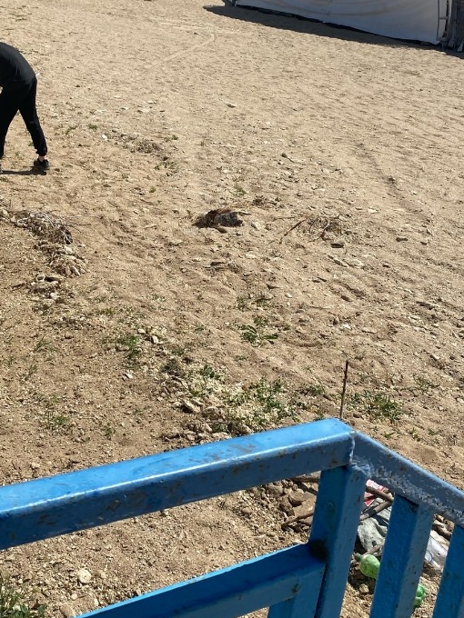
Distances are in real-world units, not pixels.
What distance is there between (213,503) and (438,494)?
8.47 ft

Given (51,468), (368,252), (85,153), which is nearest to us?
(51,468)

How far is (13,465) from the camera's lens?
397 cm

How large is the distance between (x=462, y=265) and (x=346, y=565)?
5786mm

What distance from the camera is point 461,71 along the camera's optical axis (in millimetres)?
16177

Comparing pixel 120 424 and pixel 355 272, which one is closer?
pixel 120 424

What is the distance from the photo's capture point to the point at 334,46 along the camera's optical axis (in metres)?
17.4

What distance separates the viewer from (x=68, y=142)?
337 inches

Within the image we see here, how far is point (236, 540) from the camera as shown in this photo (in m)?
3.78

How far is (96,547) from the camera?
3.61 meters

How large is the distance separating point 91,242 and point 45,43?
800 cm

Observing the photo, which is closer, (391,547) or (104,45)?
(391,547)

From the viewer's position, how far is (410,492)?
143 centimetres

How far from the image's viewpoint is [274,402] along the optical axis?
473 cm

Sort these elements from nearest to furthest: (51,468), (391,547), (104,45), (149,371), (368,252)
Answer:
(391,547) < (51,468) < (149,371) < (368,252) < (104,45)

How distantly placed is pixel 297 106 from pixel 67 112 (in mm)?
3369

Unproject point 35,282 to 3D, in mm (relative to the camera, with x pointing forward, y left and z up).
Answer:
(5581, 1285, 174)

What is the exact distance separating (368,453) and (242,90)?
11151 mm

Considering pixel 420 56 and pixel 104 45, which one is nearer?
pixel 104 45

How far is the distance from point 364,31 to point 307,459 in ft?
66.0

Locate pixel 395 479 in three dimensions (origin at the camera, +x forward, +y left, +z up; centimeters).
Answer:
(141, -25, -26)

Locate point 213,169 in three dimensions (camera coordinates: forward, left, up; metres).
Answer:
(8.31, 0.18, 1.35)

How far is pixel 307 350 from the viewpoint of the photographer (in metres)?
5.34
